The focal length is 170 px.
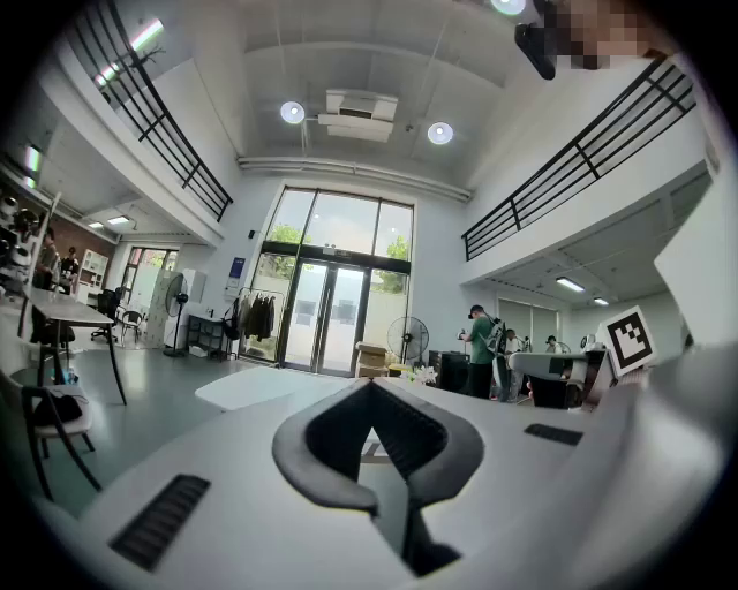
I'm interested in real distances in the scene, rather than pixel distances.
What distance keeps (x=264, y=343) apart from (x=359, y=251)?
2900 mm

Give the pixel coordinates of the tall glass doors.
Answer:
[325, 312]

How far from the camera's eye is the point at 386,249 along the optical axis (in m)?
3.960

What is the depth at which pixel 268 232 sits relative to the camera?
11.990 ft

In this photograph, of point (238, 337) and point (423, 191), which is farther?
point (423, 191)

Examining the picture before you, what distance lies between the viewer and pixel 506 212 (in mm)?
2647

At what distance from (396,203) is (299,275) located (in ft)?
9.967

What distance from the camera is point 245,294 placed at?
3074 millimetres

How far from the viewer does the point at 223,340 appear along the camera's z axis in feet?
9.271

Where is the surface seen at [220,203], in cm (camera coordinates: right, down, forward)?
(-353.3, -217.3, 312.9)

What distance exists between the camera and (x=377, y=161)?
3818mm

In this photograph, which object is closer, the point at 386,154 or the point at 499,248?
the point at 499,248

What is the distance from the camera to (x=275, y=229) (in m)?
3.752

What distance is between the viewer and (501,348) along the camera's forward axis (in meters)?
1.810

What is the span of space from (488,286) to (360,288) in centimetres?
308.7

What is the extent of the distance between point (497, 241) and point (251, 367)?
17.681 ft

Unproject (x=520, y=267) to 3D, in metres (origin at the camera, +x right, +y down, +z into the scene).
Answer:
(3.084, -0.539, 2.881)
